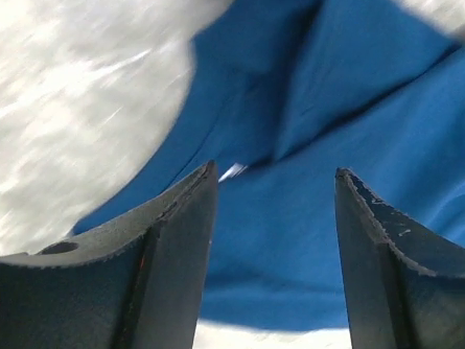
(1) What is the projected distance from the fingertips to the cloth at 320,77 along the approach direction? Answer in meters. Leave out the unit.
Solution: 0.060
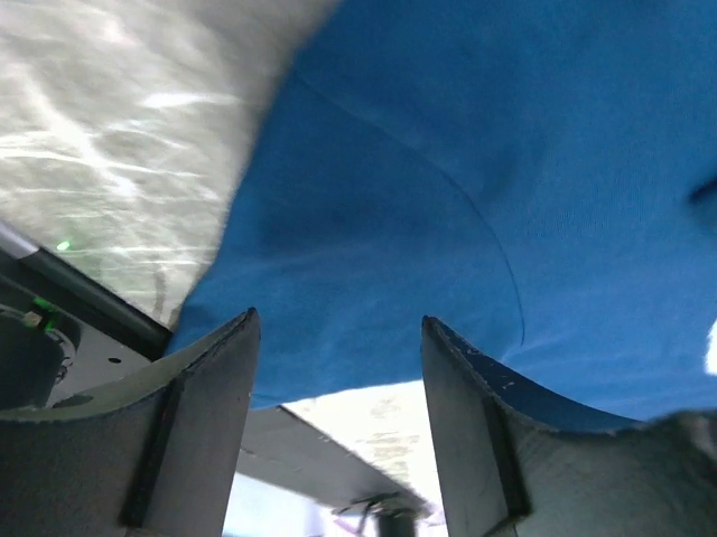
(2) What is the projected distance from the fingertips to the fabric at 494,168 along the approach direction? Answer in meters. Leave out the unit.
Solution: 0.038
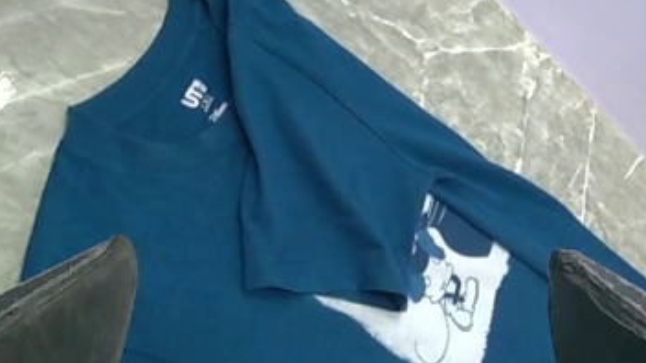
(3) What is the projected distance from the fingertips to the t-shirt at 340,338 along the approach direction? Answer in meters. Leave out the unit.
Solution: 0.159
